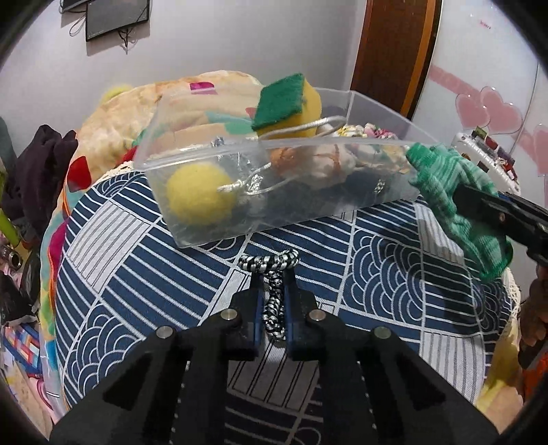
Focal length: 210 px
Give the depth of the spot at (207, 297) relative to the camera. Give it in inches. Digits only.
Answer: 4.7
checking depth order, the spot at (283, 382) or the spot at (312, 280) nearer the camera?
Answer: spot at (283, 382)
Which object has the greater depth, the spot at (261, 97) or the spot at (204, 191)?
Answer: spot at (261, 97)
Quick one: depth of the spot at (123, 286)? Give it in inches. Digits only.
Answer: 4.4
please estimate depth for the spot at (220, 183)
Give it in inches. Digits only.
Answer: 4.4
